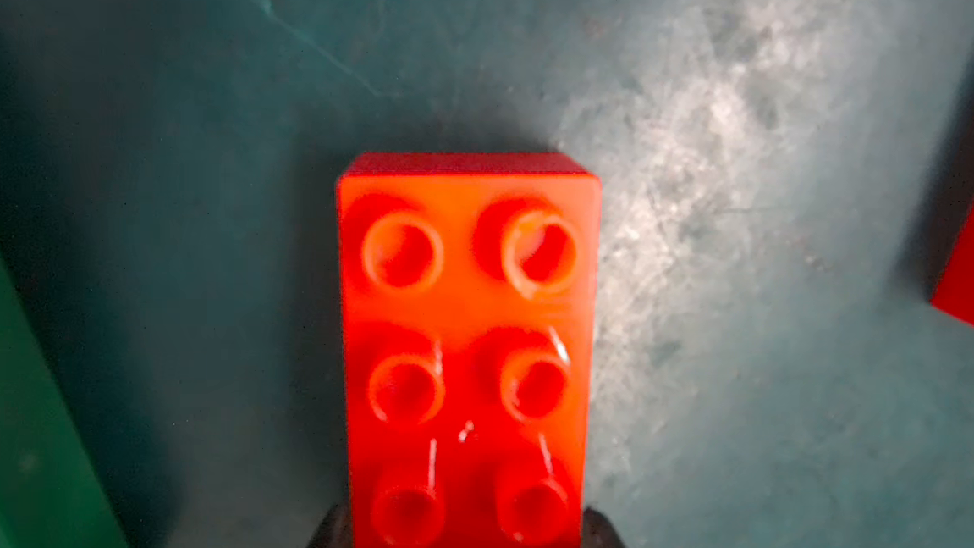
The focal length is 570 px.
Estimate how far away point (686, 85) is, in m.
0.086
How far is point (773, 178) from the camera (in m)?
0.091
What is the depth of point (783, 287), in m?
0.095
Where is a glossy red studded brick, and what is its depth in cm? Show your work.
Pixel: (464, 232)
Opposite edges: (348, 403), (586, 403)
Size in the image = 586 - 348 = 238 px
True size ≈ 3.2 cm
Depth = focal length * true size / size in the image = 570 * 3.2 / 238 = 7.7 cm
